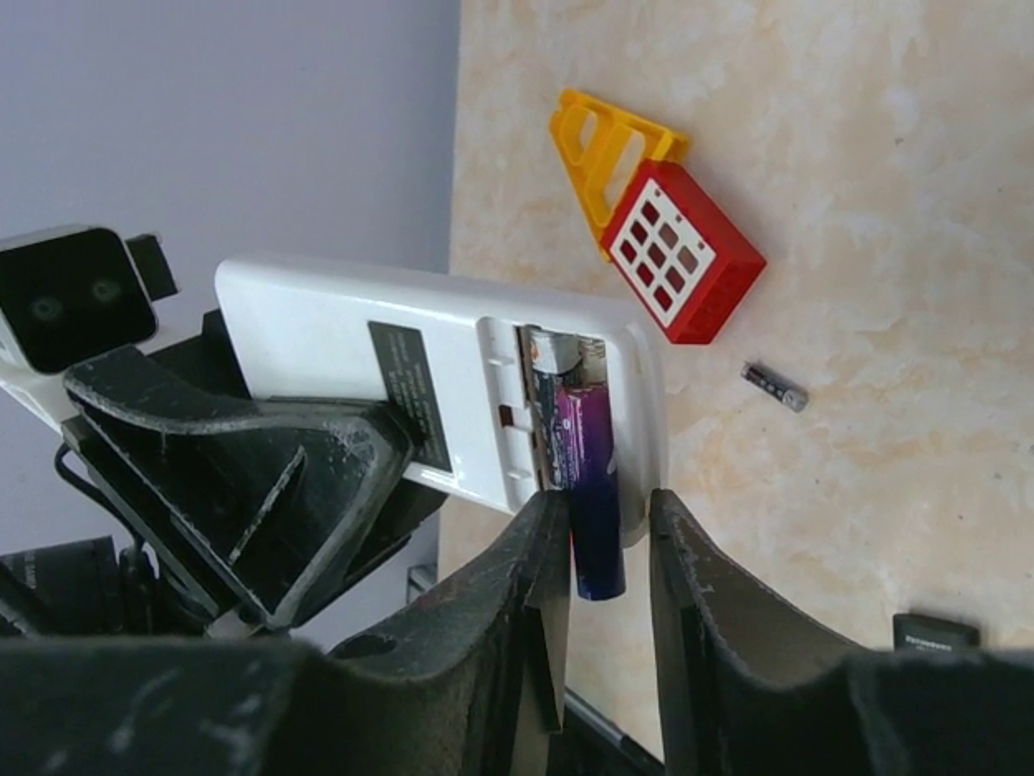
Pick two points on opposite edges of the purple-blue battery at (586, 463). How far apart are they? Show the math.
Actual span ~ 4.4 cm
Opposite edges: (578, 387), (601, 599)
Apparent span = sqrt((601 - 578)**2 + (599 - 387)**2) = 213 px
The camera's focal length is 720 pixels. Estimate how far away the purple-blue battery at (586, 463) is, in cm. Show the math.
Depth = focal length * actual span / apparent span = 720 * 4.4 / 213 = 14.9 cm
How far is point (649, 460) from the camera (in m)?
0.146
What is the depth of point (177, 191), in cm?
58.7
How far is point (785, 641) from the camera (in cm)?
7.3
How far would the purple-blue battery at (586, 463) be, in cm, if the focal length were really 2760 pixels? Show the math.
Depth = focal length * actual span / apparent span = 2760 * 4.4 / 213 = 57.0 cm
